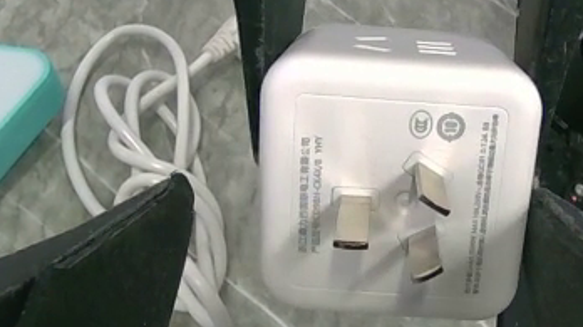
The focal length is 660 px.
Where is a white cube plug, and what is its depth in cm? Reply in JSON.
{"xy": [399, 116], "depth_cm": 12.9}
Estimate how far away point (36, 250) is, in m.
0.101
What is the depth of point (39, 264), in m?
0.094
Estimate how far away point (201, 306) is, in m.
0.321
